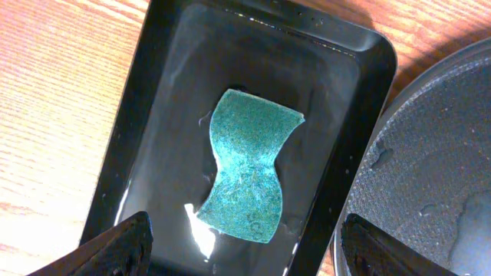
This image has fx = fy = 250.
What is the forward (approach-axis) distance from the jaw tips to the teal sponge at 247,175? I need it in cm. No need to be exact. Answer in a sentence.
The remaining forward travel before the fingers are even with the teal sponge at 247,175 is 10 centimeters.
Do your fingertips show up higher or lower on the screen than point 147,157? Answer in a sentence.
The fingertips are lower in the photo.
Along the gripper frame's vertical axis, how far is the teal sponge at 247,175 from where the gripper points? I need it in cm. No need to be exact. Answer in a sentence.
The up/down offset of the teal sponge at 247,175 from the tool axis, in the gripper frame, is 5 centimeters down.
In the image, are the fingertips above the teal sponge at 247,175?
Nope.
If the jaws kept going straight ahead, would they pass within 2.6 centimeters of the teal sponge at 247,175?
Nope.
